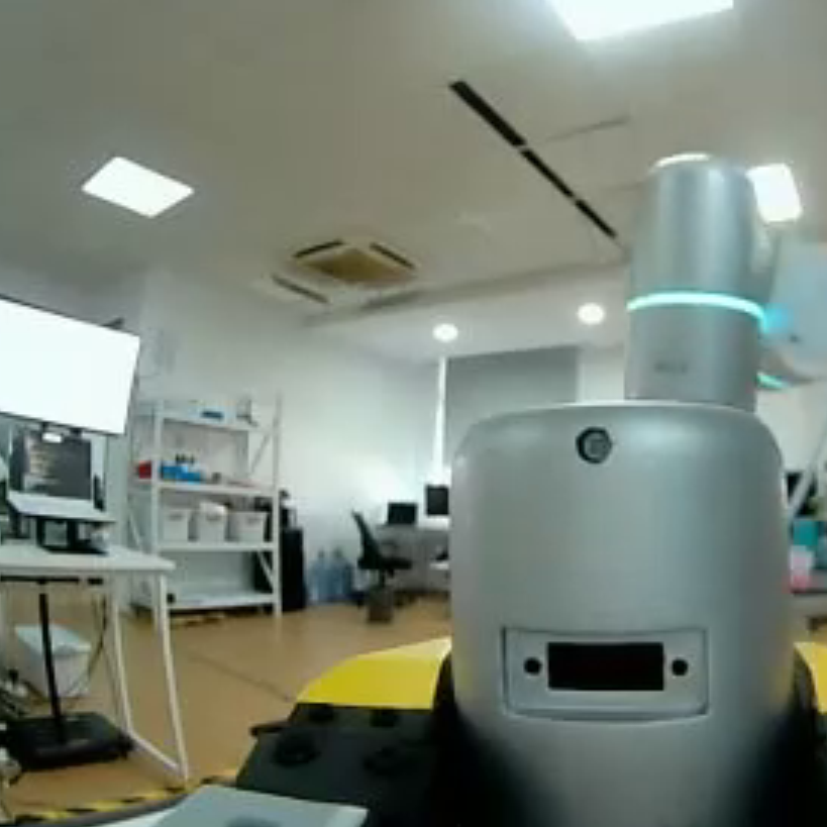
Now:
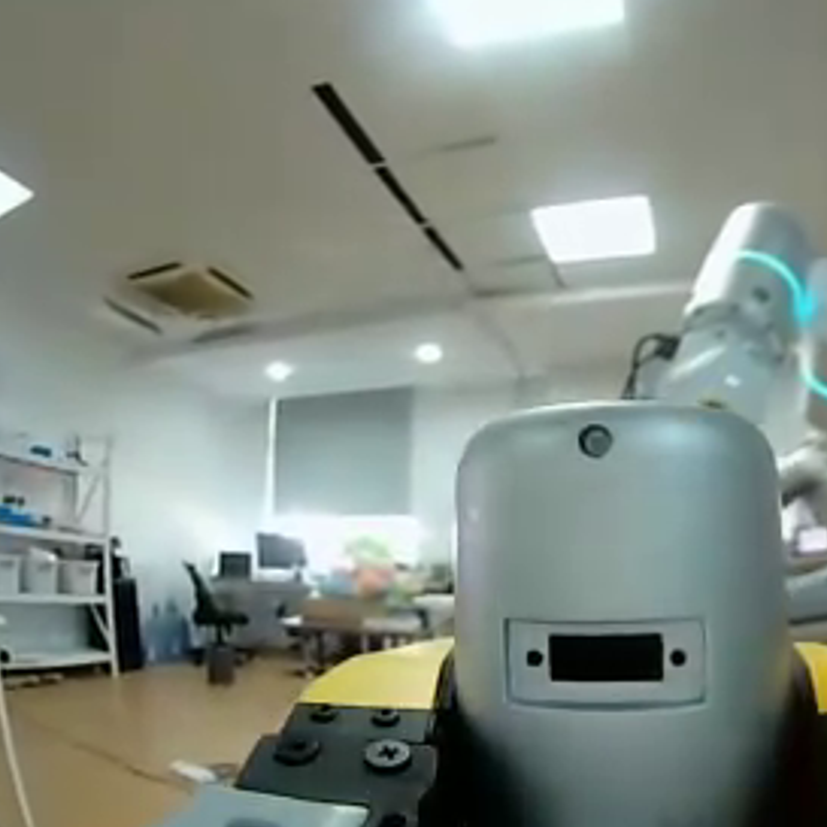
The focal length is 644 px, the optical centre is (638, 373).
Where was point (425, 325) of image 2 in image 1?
[585, 289]
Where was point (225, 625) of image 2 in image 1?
[388, 569]
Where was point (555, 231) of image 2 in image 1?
hidden
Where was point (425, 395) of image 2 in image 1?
[589, 354]
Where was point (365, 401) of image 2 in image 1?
[531, 359]
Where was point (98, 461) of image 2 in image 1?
[268, 421]
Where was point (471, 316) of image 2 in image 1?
[627, 281]
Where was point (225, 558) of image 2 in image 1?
[393, 508]
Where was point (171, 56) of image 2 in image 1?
[309, 67]
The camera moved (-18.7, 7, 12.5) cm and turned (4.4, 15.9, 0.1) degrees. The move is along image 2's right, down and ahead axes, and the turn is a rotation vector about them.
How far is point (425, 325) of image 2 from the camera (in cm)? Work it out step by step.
Match in image 1: (585, 289)
Lens distortion: too large to triangulate
Depth ≈ 425.1 cm
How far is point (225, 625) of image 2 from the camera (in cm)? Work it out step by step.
Match in image 1: (388, 569)
Lens distortion: too large to triangulate
Depth ≈ 411.3 cm
